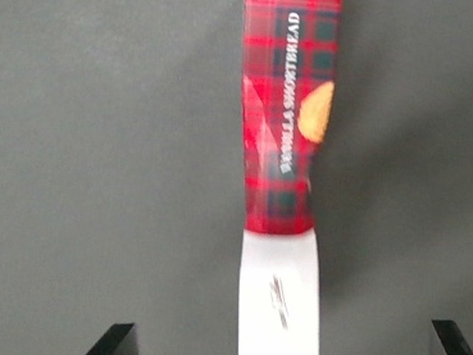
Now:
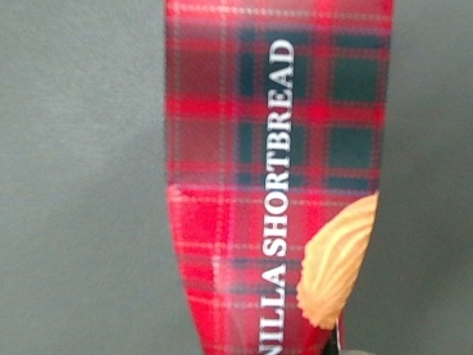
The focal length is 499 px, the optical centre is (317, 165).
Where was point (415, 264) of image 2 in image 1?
[396, 167]
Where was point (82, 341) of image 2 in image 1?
[106, 229]
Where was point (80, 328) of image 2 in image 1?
[103, 218]
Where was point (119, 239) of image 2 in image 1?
[136, 139]
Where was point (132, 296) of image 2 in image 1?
[148, 190]
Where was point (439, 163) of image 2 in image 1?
[417, 76]
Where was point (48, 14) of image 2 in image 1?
out of view
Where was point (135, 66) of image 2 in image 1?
out of view
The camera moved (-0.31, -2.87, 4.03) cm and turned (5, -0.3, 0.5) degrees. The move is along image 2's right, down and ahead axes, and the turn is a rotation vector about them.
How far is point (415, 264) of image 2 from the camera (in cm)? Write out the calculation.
Same point in image 1: (396, 167)
Lens distortion: small
Corrected for the turn = (396, 167) rotated by (-5, 0.3, -0.5) degrees = (399, 210)
Shift in y = 210 − 264 = -54 px
Pixels from centre = 210 − 165 = 45 px
Depth = (focal length × move down − pixels from centre × move ahead) / shift = (499 × (-2.87) − 45 × 4.03) / (-54) = (-1432.13 − 181.35) / (-54) = -1613.48 / (-54) = 29.9 cm
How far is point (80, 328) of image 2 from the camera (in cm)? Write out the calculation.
Same point in image 1: (103, 218)
Lens distortion: small
Corrected for the turn = (103, 218) rotated by (-5, 0.3, -0.5) degrees = (104, 264)
Shift in y = 264 − 328 = -64 px
Pixels from centre = 264 − 165 = 99 px
Depth = (focal length × move down − pixels from centre × move ahead) / shift = (499 × (-2.87) − 99 × 4.03) / (-64) = (-1432.13 − 398.97) / (-64) = -1831.1 / (-64) = 28.6 cm
